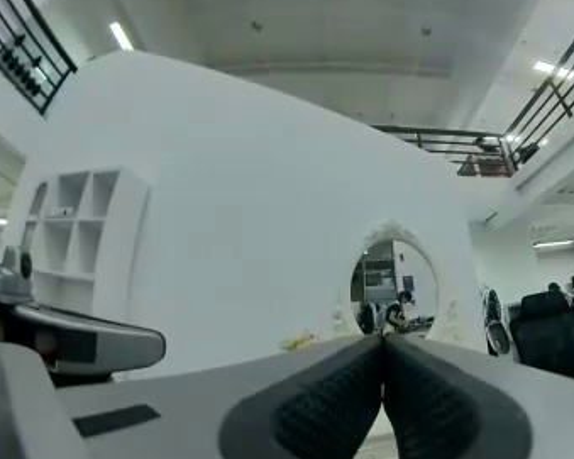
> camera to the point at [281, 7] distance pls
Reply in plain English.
The camera is 3.73 meters from the point at [281, 7].
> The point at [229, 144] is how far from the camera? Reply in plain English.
The camera is 1.81 meters from the point at [229, 144].
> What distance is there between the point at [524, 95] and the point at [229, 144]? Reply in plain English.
Just about 5.80 meters.
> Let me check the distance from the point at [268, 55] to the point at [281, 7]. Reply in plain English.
About 1.08 meters, straight-line.
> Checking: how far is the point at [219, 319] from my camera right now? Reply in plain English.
It's roughly 1.42 meters from the lens.
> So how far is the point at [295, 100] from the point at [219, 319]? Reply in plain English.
Around 1.54 meters, point to point.
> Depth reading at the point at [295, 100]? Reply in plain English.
The depth is 1.84 meters.
